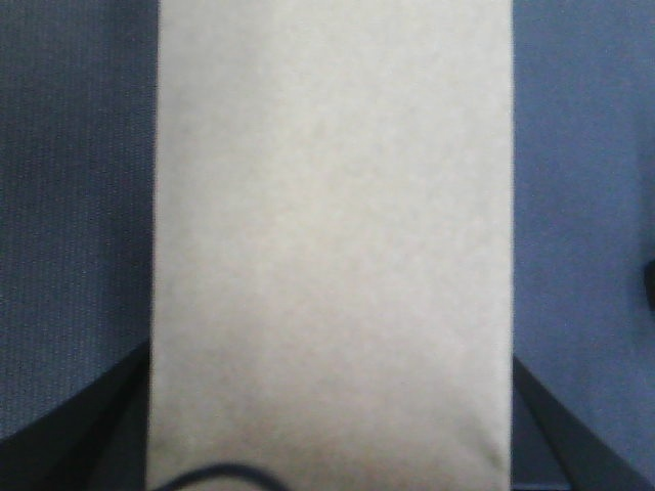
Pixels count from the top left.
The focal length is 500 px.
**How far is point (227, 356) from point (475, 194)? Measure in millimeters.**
44 mm

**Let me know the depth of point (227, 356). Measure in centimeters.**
Estimated at 7.5 cm.

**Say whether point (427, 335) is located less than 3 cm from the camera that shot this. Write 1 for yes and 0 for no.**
0

